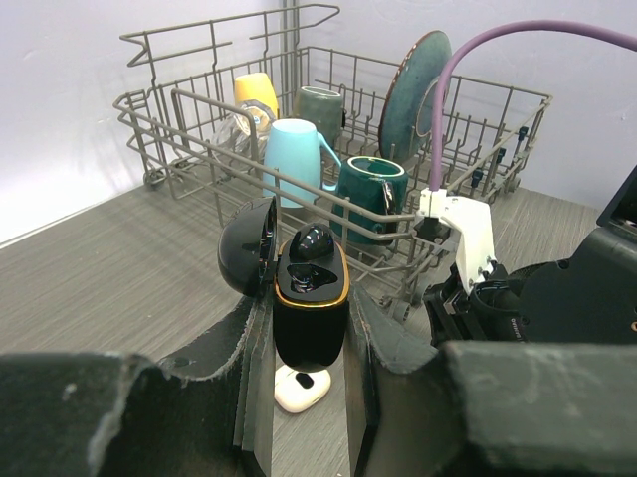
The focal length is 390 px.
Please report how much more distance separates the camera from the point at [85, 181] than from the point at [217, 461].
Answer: The gap is 0.543 metres.
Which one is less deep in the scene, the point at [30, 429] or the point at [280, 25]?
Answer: the point at [30, 429]
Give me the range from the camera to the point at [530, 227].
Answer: Approximately 0.593 metres.
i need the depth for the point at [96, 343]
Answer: I'd say 0.397 metres.
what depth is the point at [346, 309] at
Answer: Close to 0.113 metres.
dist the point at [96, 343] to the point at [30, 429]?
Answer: Approximately 0.431 metres.
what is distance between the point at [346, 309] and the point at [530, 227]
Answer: approx 0.574 metres
